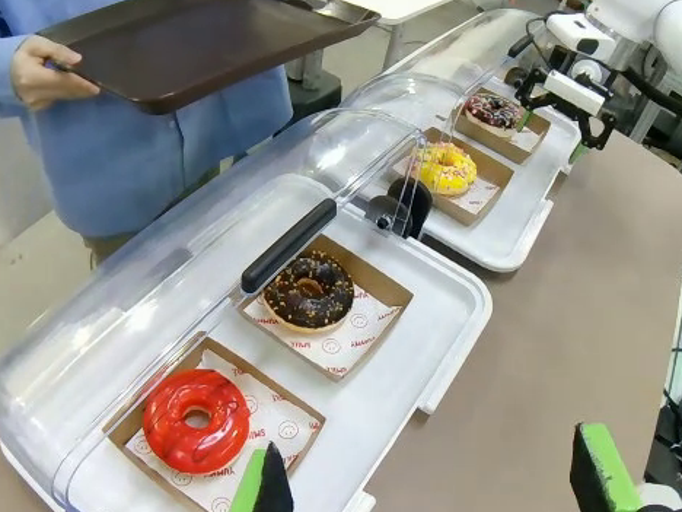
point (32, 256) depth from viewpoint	1.545 m
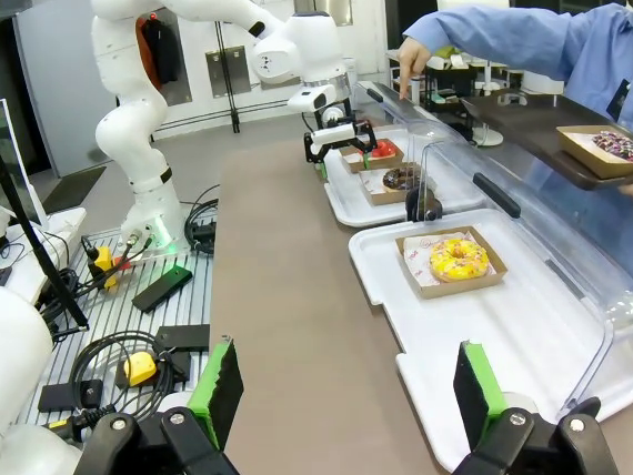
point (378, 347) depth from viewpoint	0.518 m
